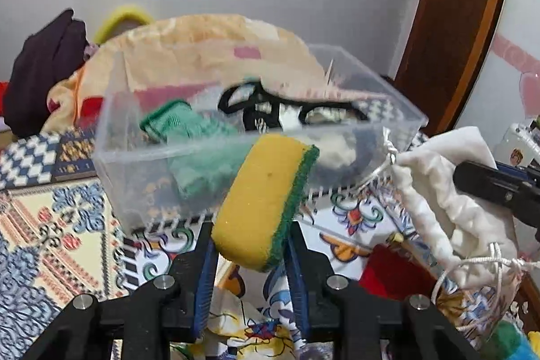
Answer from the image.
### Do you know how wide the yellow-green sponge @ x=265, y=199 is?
3.0 centimeters.

